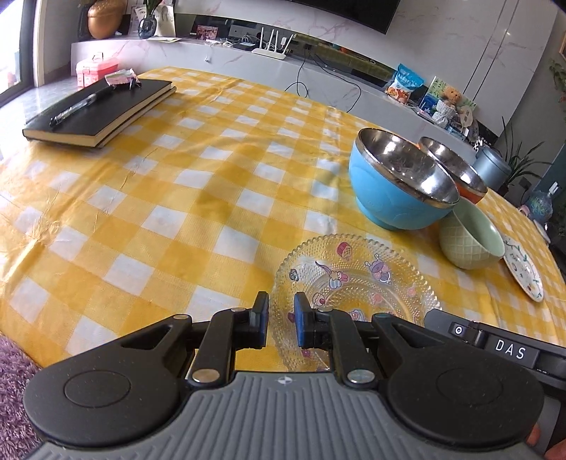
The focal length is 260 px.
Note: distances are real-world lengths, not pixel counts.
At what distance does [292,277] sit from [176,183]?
0.436 ft

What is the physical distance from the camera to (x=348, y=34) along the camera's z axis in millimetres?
1225

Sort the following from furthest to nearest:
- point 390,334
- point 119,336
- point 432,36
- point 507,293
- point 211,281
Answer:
point 432,36, point 507,293, point 211,281, point 119,336, point 390,334

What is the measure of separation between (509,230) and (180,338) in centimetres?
61.0

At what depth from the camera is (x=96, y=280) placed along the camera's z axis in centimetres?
14.0

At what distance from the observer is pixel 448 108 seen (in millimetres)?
1288

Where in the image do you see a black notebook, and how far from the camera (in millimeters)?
(98, 109), 236 millimeters

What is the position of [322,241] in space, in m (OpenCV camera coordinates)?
(0.029, 0.003, 0.199)

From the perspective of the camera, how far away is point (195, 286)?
16.1 centimetres

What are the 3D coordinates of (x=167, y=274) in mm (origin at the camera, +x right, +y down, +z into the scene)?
(-76, 25, 160)

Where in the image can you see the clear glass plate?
(354, 283)

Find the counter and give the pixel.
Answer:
(141,219)

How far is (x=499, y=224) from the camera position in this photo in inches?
15.72

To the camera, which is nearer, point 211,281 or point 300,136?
point 211,281

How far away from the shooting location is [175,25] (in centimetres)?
127.8

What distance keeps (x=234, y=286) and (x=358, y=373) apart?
12.1 cm

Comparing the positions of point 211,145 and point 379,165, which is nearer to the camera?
point 379,165

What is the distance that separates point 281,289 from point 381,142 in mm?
201

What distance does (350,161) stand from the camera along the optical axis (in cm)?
24.2

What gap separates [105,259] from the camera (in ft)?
0.495
